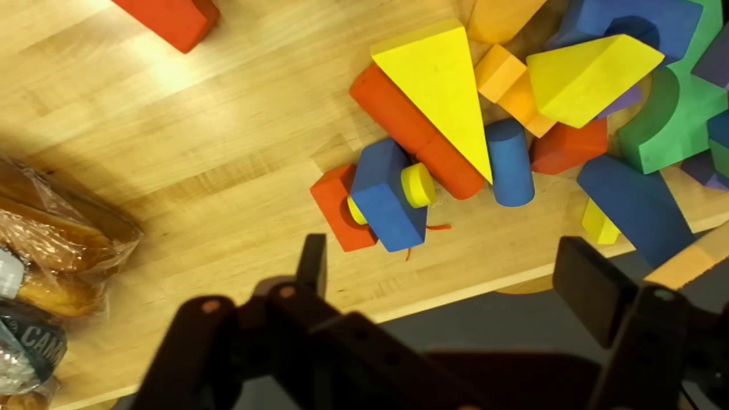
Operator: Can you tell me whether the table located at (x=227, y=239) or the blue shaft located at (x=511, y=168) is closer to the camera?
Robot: the blue shaft
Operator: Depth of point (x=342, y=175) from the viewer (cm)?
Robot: approximately 39.4 cm
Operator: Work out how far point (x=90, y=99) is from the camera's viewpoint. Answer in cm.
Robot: approximately 38.0 cm
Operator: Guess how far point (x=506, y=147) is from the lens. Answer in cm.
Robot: approximately 37.2 cm
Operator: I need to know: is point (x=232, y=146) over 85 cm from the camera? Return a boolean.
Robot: false
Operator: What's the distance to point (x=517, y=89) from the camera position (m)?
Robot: approximately 0.358 m
